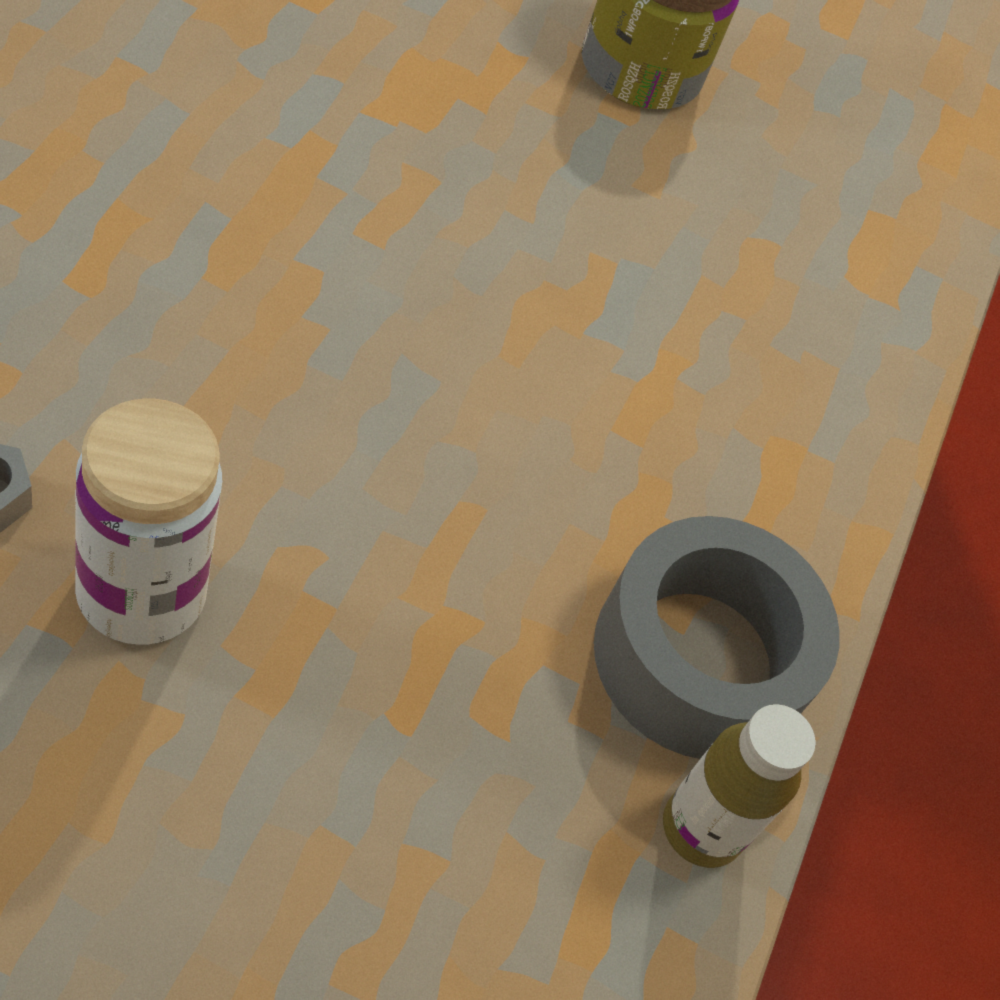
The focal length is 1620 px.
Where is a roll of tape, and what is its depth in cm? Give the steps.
Pixel: (735, 581)
Edges: (601, 678), (820, 580)
Apparent size = sqrt((820 - 601)^2 + (678 - 580)^2) = 240 px
Physical size: about 12.2 cm
Distance = focal length * physical size / apparent size = 1620 * 12.2 / 240 = 82.3 cm
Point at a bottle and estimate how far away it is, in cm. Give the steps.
Pixel: (739, 786)
Edges: (706, 752), (774, 816)
Apparent size = sqrt((774 - 706)^2 + (816 - 752)^2) = 93 px
Physical size: about 4.1 cm
Distance = focal length * physical size / apparent size = 1620 * 4.1 / 93 = 71.4 cm
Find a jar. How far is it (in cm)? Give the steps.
Pixel: (146, 520)
Edges: (76, 522), (216, 522)
Apparent size = 216 - 76 = 140 px
Physical size: about 6.0 cm
Distance = focal length * physical size / apparent size = 1620 * 6.0 / 140 = 69.4 cm
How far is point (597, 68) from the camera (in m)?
1.040
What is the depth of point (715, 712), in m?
0.765
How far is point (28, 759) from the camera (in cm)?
73.0
